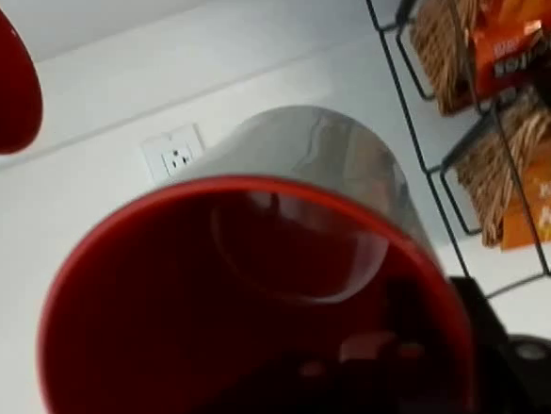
[INFO] farther one between point (324, 258) and the mug at pixel (137, 313): Point (324, 258).
[INFO] point (332, 16) depth (from camera): 0.87 m.
[INFO] estimated depth of point (332, 11): 0.87 m.
